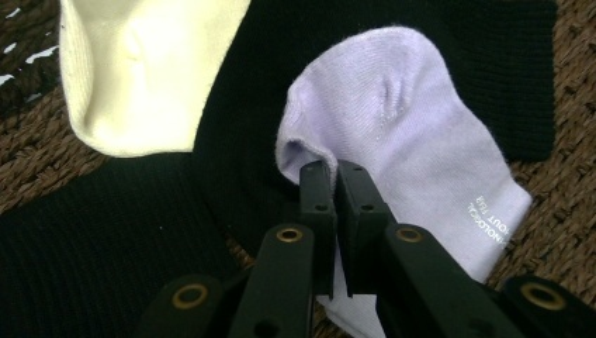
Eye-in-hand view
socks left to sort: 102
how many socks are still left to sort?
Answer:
There are 102 socks left to sort.
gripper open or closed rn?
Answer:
closed on some fabric
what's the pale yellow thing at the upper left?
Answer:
looks like a sock
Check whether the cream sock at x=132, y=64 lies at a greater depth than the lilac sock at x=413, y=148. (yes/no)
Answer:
yes
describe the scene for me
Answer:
A dark gripper is reaching in from the bottom and pinching a lilac sock with white lettering on it. A pale yellow sock and some black knitted fabric lie around it. Everything is on a brown woven surface.
